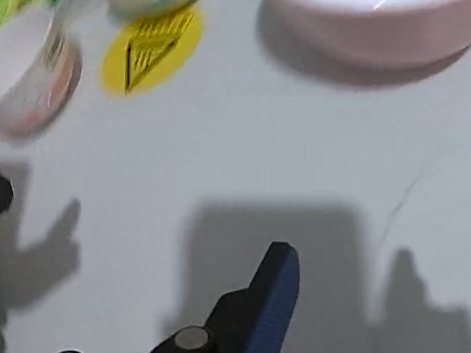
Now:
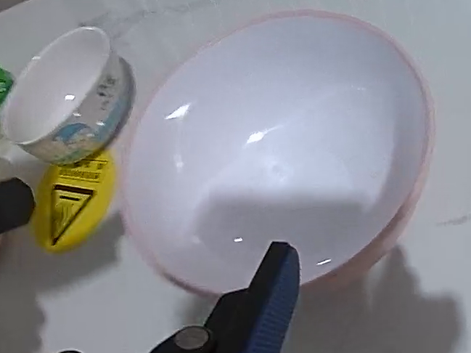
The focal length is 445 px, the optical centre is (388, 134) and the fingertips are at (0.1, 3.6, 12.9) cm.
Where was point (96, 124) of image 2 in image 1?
out of view
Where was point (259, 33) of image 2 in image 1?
out of view
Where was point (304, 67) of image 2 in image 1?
out of view
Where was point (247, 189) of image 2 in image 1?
[344, 8]
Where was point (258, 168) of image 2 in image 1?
out of view
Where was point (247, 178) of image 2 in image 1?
[344, 0]
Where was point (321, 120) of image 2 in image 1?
out of view
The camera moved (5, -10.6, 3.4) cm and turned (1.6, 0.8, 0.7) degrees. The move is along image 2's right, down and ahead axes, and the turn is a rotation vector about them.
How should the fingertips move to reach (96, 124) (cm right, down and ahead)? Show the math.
In image 1: out of view, so can't triangulate
Estimated depth: about 26.9 cm
Right of the camera: about -20.8 cm
Down from the camera: about -0.7 cm
From the fingertips = (right, down, depth) - fingertips = (-20.8, -0.7, 26.9) - (0.1, 3.6, 12.9) = (-20.9, -4.3, 14.0) cm
Between the fingers? no
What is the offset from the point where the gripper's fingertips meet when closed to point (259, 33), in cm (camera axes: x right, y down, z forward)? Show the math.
In image 1: out of view, so can't triangulate
Estimated depth: about 23.4 cm
Right of the camera: about -7.1 cm
Down from the camera: about -5.6 cm
From the fingertips = (right, down, depth) - fingertips = (-7.1, -5.6, 23.4) - (0.1, 3.6, 12.9) = (-7.2, -9.2, 10.5) cm
Between the fingers? no
